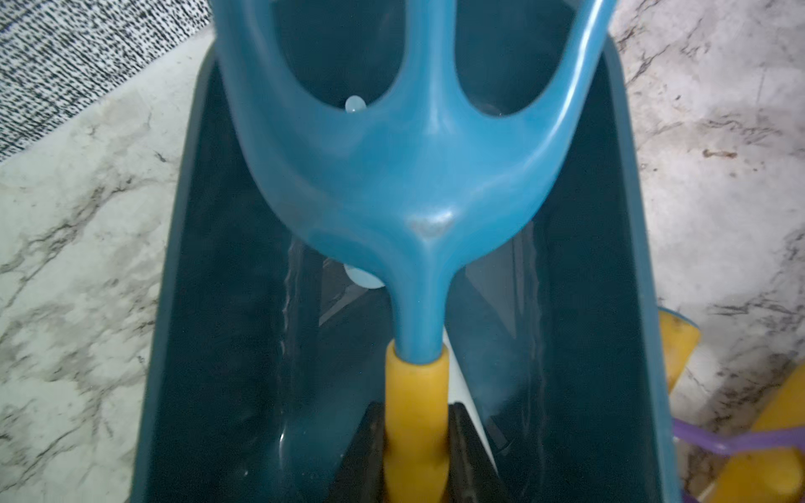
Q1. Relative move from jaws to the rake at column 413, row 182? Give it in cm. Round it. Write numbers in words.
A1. right: zero centimetres, up: seven centimetres, back: zero centimetres

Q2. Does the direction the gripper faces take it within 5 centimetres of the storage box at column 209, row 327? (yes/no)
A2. no

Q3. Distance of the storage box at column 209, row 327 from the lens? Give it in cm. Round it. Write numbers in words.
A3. eleven centimetres

